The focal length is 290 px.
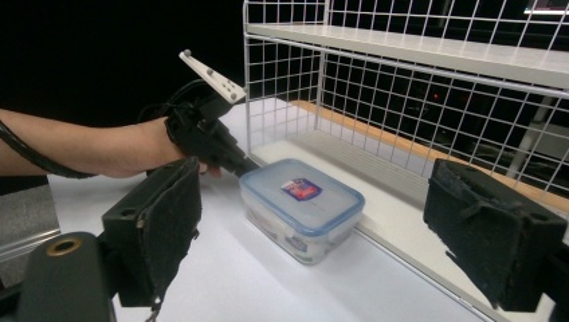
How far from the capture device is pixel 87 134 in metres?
0.322

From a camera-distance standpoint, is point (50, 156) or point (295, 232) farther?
point (50, 156)

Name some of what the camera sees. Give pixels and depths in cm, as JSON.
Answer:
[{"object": "plastic box", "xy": [302, 204], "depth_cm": 29.3}]

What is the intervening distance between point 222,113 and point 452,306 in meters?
0.296

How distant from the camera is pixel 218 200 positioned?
37.5cm

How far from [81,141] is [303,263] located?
274 millimetres

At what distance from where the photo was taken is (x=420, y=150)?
19.77 inches

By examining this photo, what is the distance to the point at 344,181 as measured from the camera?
0.401 m

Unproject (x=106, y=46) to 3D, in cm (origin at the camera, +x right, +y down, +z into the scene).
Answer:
(-43.0, -27.8, 70.3)

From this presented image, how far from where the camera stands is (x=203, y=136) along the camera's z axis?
332 millimetres

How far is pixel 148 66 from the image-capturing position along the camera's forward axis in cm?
75.7

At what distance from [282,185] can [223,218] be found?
85 millimetres

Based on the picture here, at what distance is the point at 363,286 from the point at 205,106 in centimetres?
24.5

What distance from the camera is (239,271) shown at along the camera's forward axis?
0.913 ft

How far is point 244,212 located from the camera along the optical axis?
353 millimetres

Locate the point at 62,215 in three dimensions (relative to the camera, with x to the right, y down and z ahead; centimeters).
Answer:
(-25.8, 6.4, 33.7)

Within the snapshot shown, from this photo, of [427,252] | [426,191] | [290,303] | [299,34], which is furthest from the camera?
[426,191]
